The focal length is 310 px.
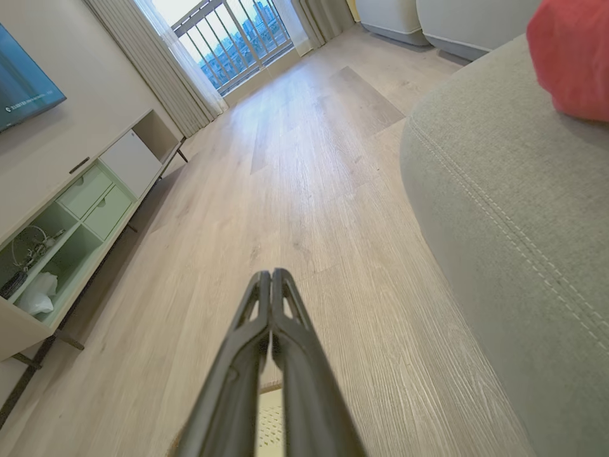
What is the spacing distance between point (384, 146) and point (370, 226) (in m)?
0.403

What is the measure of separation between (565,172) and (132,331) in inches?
48.70

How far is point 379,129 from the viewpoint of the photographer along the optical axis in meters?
1.241

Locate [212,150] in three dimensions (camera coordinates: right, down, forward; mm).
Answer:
(-744, -631, 2478)

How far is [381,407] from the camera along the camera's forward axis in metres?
0.520

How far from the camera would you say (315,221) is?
3.291 ft

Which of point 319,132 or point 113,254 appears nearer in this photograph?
point 319,132

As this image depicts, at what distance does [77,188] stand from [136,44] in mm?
2405

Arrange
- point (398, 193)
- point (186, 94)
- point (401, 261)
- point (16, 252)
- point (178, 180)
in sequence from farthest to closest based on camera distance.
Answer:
point (186, 94) → point (178, 180) → point (16, 252) → point (398, 193) → point (401, 261)

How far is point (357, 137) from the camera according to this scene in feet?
4.242

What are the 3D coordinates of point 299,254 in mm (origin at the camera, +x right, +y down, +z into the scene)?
(-17, 76, 927)

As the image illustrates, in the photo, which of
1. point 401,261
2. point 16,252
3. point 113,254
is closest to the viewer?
point 401,261

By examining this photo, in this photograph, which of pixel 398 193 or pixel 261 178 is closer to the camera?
pixel 398 193

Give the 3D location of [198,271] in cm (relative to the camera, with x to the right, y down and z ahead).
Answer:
(-39.8, 16.3, 115.4)

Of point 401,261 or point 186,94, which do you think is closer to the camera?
point 401,261

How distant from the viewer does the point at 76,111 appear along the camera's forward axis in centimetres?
209.9

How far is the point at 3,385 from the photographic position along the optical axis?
1.139 meters

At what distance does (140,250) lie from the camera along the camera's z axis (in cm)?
167.4

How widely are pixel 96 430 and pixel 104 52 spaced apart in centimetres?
323.8

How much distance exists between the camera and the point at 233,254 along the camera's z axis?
112.2 cm

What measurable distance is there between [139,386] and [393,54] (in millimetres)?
1975

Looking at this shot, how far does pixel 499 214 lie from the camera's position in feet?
0.803

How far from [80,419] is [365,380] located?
898 mm
